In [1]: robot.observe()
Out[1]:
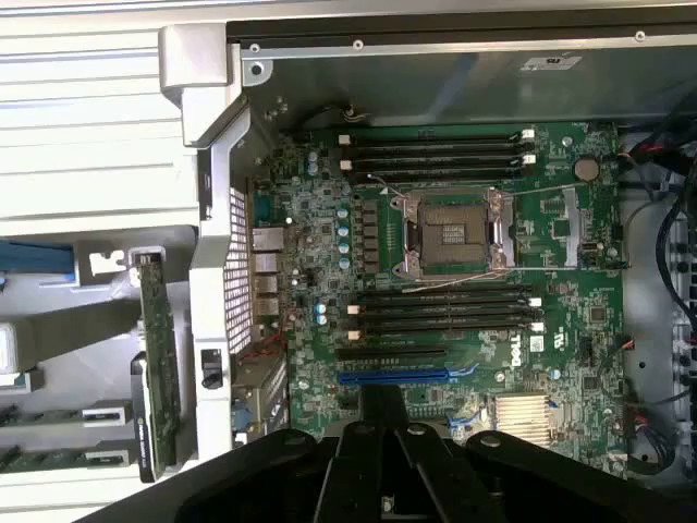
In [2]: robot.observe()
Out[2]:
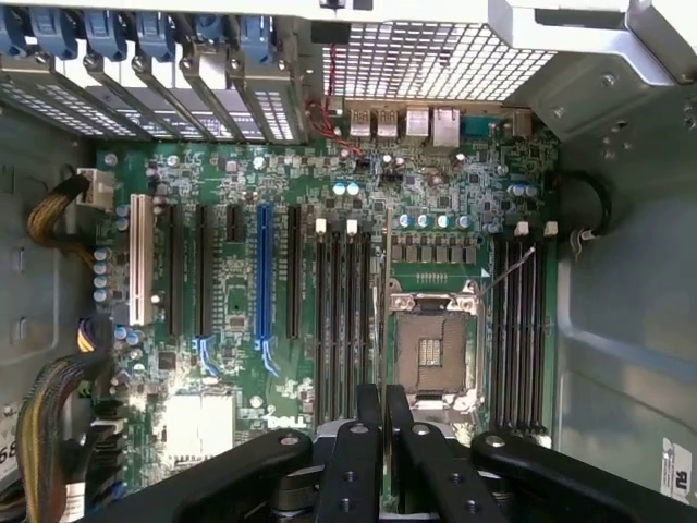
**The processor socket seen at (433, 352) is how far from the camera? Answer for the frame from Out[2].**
302mm

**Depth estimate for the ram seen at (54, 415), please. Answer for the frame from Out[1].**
370mm

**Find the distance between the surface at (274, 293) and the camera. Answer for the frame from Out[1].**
349mm

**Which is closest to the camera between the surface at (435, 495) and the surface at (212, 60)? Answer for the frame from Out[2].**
the surface at (435, 495)

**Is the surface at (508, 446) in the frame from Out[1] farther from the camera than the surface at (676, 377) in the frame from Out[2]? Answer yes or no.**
no

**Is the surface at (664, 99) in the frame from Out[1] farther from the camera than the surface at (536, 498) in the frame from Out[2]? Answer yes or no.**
yes

